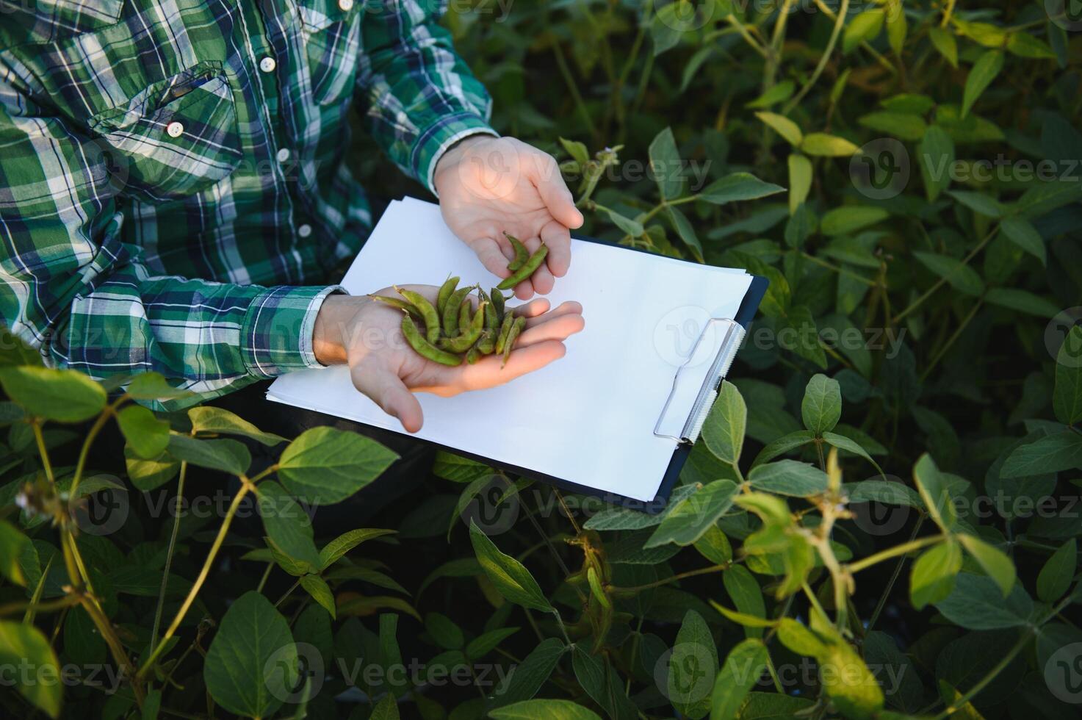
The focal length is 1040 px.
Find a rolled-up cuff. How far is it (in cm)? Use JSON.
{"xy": [283, 329], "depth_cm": 73.7}
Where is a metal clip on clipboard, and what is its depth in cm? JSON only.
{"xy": [699, 380], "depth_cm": 70.2}
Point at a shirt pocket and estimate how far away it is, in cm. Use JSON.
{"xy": [173, 137], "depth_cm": 78.5}
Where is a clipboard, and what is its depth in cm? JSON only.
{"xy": [574, 372], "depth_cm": 73.7}
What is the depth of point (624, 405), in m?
0.712
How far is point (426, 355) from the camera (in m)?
0.688
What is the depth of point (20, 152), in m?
0.694
